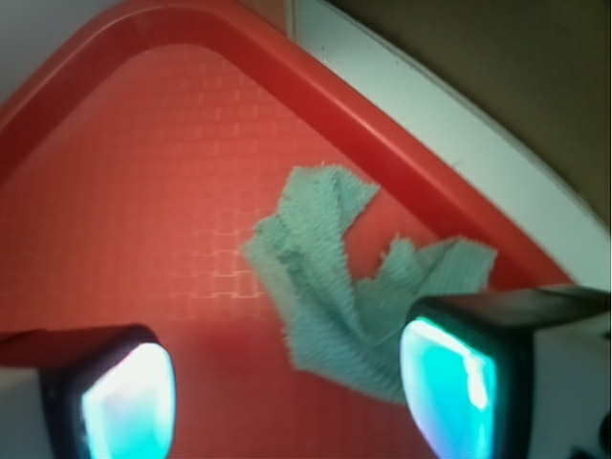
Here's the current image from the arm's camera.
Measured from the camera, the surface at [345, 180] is 12.0 centimetres away.
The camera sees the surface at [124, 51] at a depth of 14.0 centimetres.
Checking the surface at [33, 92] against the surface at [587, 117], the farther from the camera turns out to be the surface at [33, 92].
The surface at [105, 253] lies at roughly 12.7 centimetres from the camera.
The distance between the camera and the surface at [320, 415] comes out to 11.3 centimetres.
